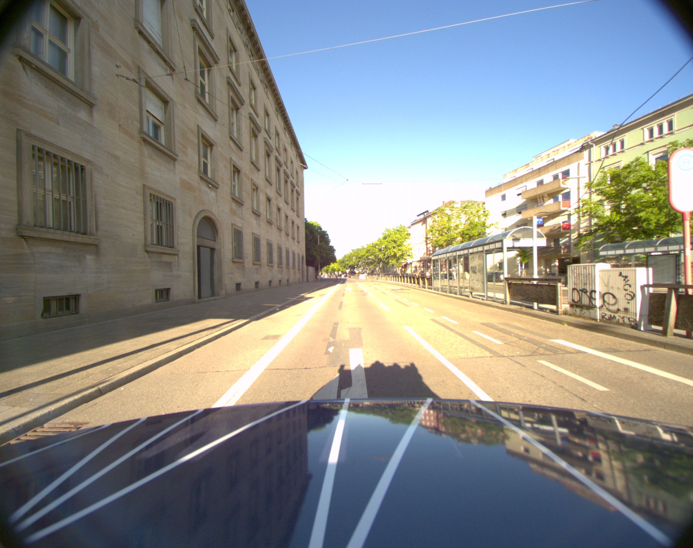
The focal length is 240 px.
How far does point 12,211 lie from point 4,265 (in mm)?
1212

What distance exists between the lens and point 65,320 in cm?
654

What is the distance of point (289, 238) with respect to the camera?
30.5 meters

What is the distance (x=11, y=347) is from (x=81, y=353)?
1768mm

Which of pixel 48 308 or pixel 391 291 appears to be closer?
pixel 48 308

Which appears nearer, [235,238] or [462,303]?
[462,303]

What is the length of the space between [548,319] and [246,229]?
17556 mm

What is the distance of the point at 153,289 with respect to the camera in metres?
9.25

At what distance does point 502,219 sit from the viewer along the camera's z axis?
131ft

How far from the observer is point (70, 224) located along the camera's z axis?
22.3 ft

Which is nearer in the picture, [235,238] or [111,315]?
[111,315]

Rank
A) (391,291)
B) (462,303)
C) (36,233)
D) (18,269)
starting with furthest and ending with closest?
(391,291)
(462,303)
(36,233)
(18,269)

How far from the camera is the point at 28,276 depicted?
18.5ft

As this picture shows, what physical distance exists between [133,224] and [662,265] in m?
25.8

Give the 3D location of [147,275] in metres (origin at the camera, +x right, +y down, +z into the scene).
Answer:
(-7.42, -0.06, 8.99)

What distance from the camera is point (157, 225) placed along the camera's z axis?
31.5 feet

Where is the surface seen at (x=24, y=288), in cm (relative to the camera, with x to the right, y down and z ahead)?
(-741, 27, 558)

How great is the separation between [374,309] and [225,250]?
978 cm

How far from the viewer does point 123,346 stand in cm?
551

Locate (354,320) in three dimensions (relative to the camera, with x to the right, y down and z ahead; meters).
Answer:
(0.23, 1.56, 8.70)

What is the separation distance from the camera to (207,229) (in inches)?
522

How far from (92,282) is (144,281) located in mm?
1759

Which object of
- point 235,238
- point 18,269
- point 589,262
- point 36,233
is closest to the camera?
point 18,269
